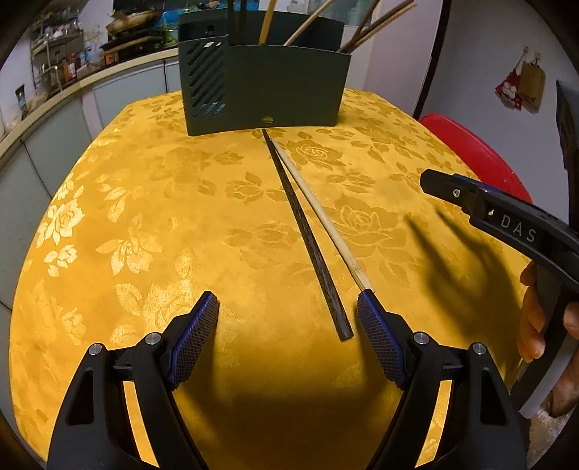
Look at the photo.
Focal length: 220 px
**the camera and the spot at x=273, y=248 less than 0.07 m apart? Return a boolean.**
False

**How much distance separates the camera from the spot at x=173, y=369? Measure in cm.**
6.0 cm

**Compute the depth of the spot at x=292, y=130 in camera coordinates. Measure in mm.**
267 mm

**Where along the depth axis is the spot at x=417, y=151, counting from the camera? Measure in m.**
0.284 m

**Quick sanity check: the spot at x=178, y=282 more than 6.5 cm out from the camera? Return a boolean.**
True

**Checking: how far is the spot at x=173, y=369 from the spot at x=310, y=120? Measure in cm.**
30.9 cm

